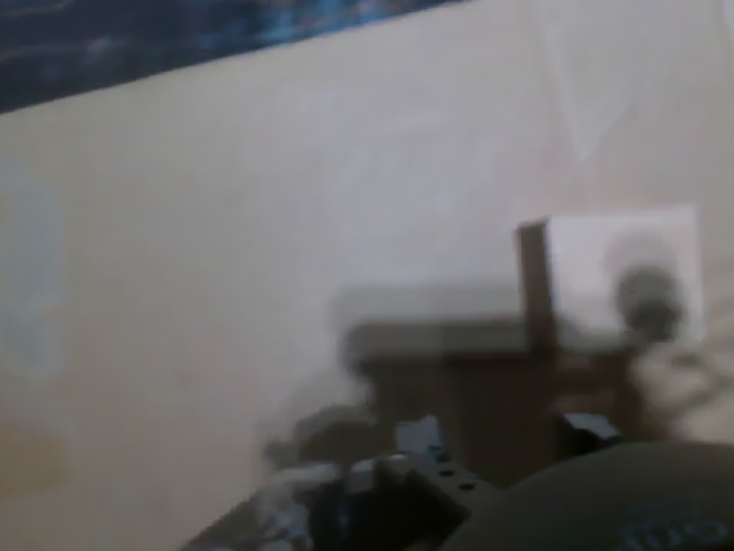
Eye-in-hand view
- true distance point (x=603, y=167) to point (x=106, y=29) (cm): 24.9
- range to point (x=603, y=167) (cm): 33.6
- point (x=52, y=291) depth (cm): 34.2
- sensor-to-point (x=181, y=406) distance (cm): 34.7
